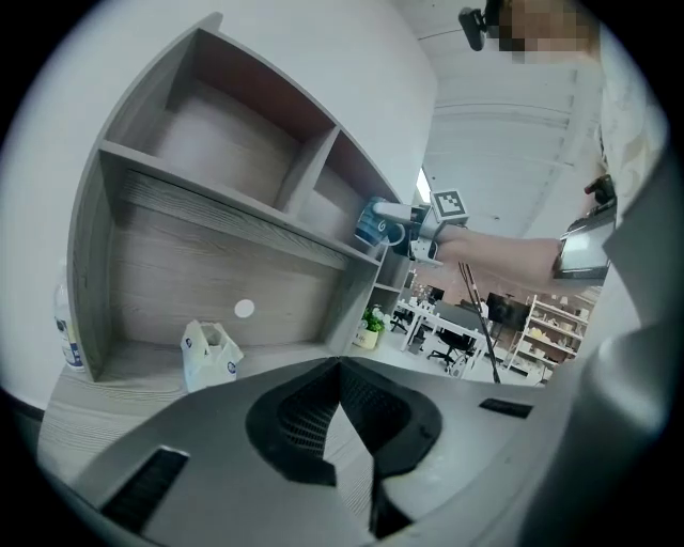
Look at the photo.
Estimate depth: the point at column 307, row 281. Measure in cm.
Approximately 48.5 centimeters.

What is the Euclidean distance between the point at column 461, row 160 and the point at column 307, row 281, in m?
About 2.635 meters, straight-line.

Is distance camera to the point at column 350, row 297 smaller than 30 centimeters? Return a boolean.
False

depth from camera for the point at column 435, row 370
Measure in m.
That's 2.049 meters.

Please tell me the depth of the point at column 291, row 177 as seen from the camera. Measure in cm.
Close to 31.1 centimeters.

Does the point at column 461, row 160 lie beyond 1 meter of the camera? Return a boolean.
True

